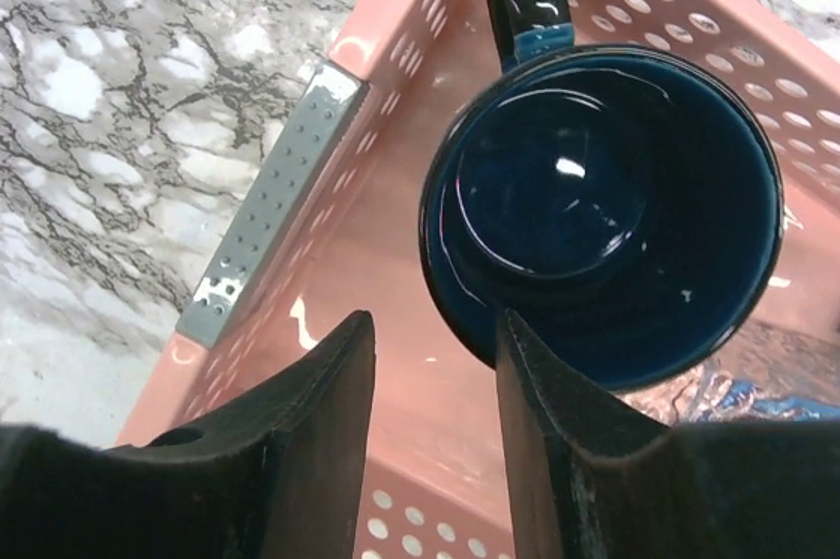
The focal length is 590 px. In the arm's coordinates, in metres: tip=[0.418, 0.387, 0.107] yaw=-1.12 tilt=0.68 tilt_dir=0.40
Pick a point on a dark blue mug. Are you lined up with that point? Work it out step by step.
Dark blue mug: at (600, 203)
Going straight down, the gripper lands at: (436, 255)
Error right in the picture ≈ 0.057 m
Error up in the picture ≈ 0.023 m
Picture right, in the arm's axes = (cos(yaw), sin(yaw)) = (cos(-1.12), sin(-1.12)) = (0.436, -0.900)
Picture up, in the arm's axes = (-sin(yaw), cos(yaw)) = (0.900, 0.436)
Move = error right * picture right + error up * picture up = 0.057 * (0.436, -0.900) + 0.023 * (0.900, 0.436) = (0.046, -0.041) m
Goal = tip + move = (0.418, 0.387) + (0.046, -0.041) = (0.464, 0.346) m
Length of the move = sqrt(0.046^2 + (-0.041)^2) = 0.062 m
Lined up (within 0.02 m)? 0.062 >= 0.02, so no
